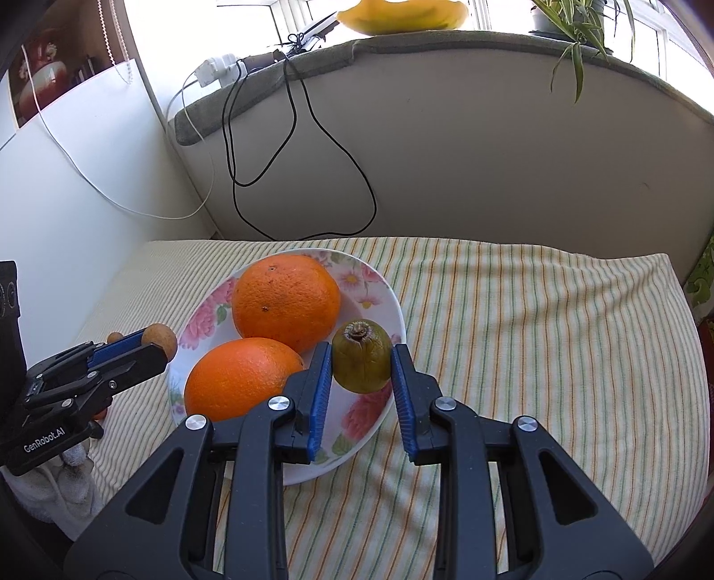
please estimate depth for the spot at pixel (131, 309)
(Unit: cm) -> 29.1 cm, roughly.
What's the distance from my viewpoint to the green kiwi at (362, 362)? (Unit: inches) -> It's 4.3 in away.
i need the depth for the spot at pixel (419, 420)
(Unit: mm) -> 71 mm or so.
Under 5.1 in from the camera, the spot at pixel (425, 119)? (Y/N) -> N
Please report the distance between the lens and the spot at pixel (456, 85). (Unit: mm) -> I'd say 263 mm.
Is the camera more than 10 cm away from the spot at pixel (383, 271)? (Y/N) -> Y
